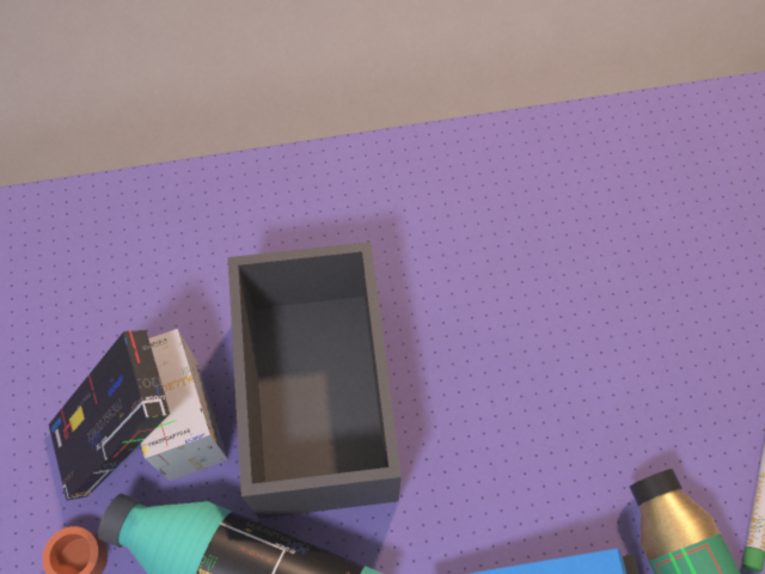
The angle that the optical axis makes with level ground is 67 degrees.
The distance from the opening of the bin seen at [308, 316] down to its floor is 2.9 in.
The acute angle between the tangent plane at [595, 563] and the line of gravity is 71 degrees.
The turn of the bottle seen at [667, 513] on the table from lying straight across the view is 70 degrees.
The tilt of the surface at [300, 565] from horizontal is 30 degrees.
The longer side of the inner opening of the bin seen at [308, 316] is 5.5 in.
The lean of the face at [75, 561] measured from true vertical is 90 degrees.
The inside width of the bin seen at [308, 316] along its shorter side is 3.1 in.
